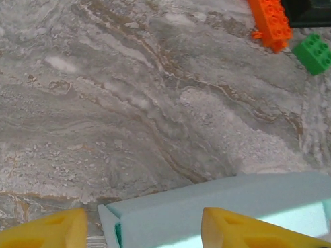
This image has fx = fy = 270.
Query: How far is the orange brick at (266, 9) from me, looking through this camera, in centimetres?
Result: Depth: 34.1cm.
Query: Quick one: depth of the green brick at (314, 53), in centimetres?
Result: 34.2cm.
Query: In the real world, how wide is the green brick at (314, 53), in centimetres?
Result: Roughly 4.8cm.
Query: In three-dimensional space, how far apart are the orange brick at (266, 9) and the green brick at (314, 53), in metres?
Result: roughly 0.086m
